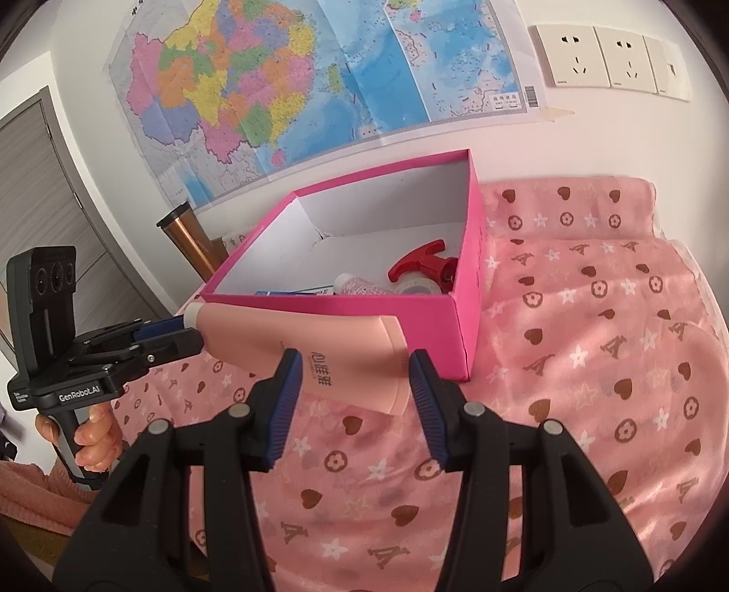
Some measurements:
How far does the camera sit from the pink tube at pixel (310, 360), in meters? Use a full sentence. In camera coordinates, the pink tube at pixel (310, 360) has a depth of 0.133 meters.
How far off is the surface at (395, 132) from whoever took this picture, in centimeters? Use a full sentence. The estimated depth of the surface at (395, 132) from the camera is 34.9 centimeters.
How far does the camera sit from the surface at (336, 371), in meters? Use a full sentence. The surface at (336, 371) appears at a camera distance of 0.130 meters.
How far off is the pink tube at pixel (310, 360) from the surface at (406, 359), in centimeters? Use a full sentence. Measured in 3D, the distance from the surface at (406, 359) to the pink tube at pixel (310, 360) is 4.7 centimeters.
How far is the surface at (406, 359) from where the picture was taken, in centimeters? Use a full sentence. The surface at (406, 359) has a depth from the camera of 12.2 centimeters.
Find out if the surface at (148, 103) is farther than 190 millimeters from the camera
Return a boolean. true
